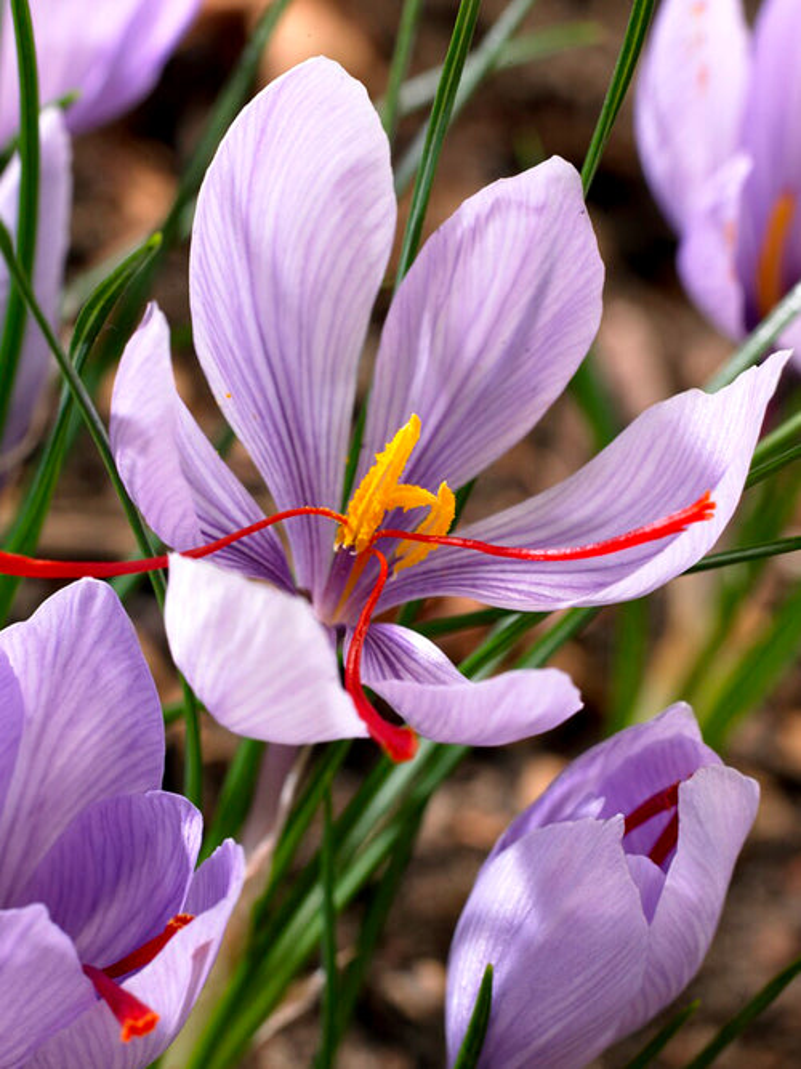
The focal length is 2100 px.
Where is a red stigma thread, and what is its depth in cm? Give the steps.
Pixel: (575, 552)
Edges: (374, 539), (713, 513)
Span in the image = sqrt((713 - 374)^2 + (539 - 513)^2) = 340 px
Real span: about 2.4 cm
Depth = focal length * real span / span in the image = 2100 * 2.4 / 340 = 14.8 cm
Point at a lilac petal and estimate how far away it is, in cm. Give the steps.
Pixel: (292, 284)
Edges: (301, 582), (306, 63)
Span in the image = sqrt((306 - 301)^2 + (582 - 63)^2) = 519 px
Real span: about 3.9 cm
Depth = focal length * real span / span in the image = 2100 * 3.9 / 519 = 15.8 cm
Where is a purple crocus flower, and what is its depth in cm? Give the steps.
Pixel: (428, 390)
Edges: (308, 63), (462, 741)
Span in the image = sqrt((462 - 308)^2 + (741 - 63)^2) = 695 px
Real span: about 5.3 cm
Depth = focal length * real span / span in the image = 2100 * 5.3 / 695 = 16.0 cm
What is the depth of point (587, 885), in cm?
15.1
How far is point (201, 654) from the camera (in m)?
0.134
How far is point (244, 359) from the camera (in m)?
0.163
